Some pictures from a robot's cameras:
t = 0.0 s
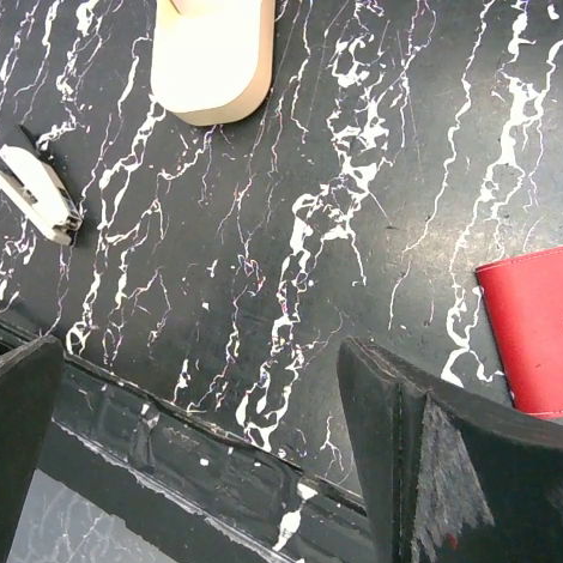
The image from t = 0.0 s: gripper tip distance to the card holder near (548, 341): 26 centimeters
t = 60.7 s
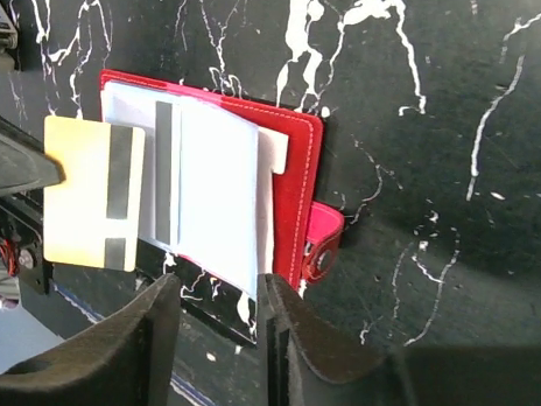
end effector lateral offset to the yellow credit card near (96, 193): 7 centimeters left
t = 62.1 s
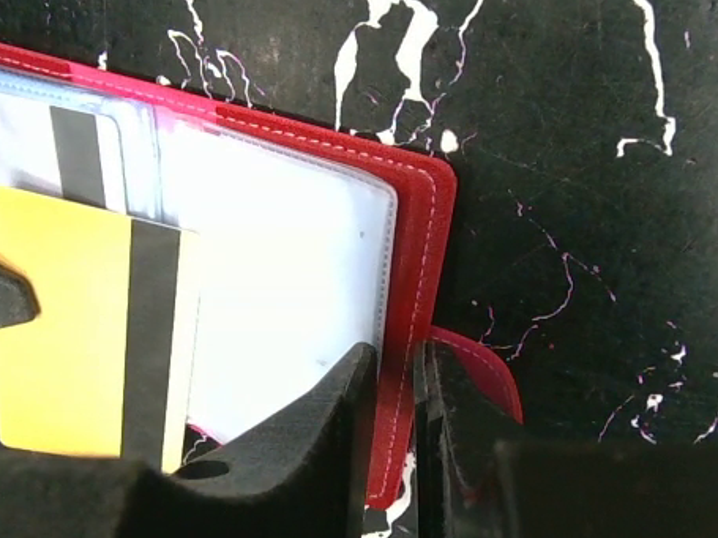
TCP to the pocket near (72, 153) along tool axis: 4 centimeters
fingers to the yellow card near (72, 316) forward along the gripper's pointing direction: 2 centimeters
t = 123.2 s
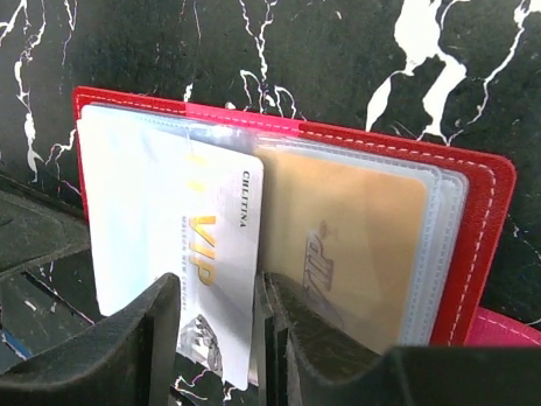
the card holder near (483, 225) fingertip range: 8 centimeters
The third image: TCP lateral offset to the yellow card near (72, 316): 9 centimeters left
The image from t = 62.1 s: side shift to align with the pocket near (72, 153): 8 centimeters left
